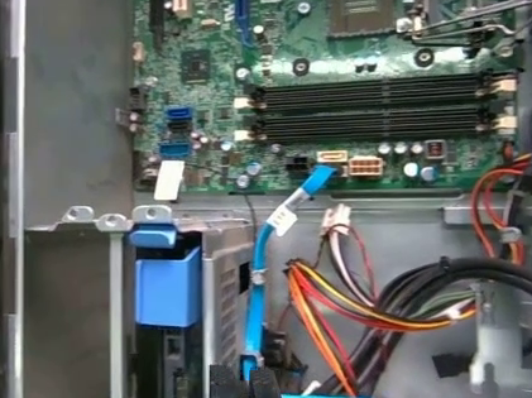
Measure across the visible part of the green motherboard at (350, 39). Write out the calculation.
Actual size: about 24.5 cm
Opposite edges: (134, 39), (517, 39)
Size in the image = 517 - 134 = 383 px
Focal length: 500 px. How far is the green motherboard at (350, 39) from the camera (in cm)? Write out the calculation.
Distance from the camera = focal length * actual size / size in the image = 500 * 24.5 / 383 = 32.0 cm
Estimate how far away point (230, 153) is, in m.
0.337
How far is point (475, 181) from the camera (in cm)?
29.3
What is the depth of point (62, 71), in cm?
28.3
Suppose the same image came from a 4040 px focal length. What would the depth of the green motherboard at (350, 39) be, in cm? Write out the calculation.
Distance from the camera = focal length * actual size / size in the image = 4040 * 24.5 / 383 = 258.4 cm
